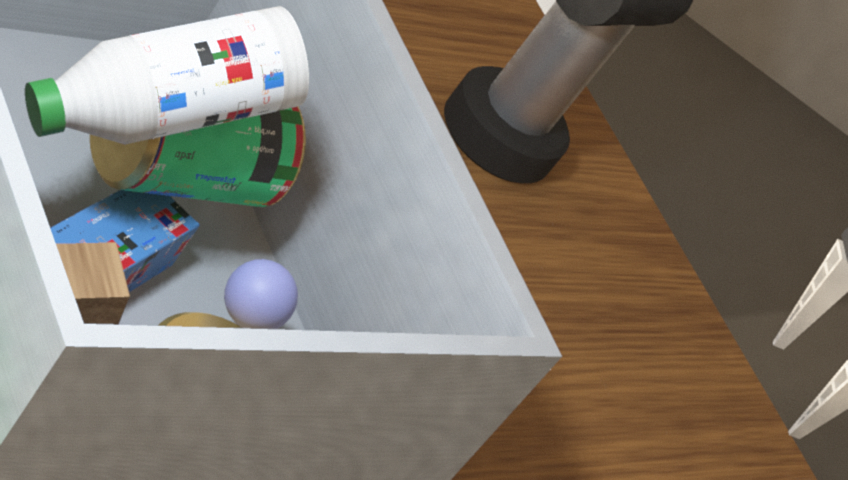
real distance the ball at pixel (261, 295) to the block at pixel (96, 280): 11 cm
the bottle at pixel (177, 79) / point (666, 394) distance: 49 cm
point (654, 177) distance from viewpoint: 326 cm
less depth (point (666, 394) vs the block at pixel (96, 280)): The block at pixel (96, 280)
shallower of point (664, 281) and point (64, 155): Point (64, 155)
